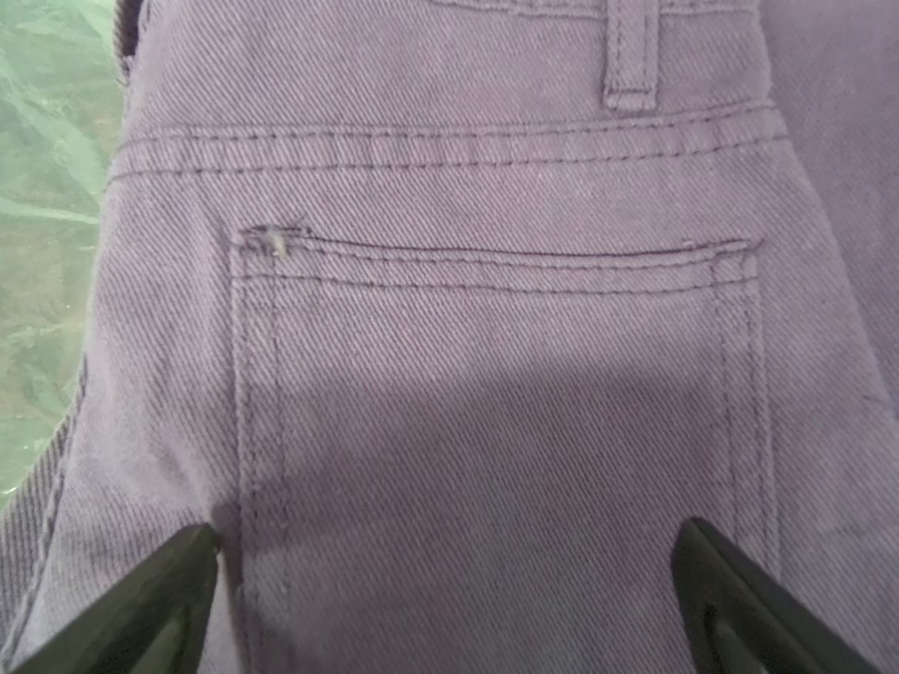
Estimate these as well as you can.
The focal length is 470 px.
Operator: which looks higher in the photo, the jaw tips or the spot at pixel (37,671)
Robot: In the photo, the jaw tips appear higher than the spot at pixel (37,671).
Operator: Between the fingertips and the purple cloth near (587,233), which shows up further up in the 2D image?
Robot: The purple cloth near (587,233) is further up in the 2D image.
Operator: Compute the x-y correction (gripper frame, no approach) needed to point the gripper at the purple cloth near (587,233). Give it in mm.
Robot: Move the gripper 35mm to the right and 48mm up.
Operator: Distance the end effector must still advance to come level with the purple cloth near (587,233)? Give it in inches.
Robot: Around 2in to go.
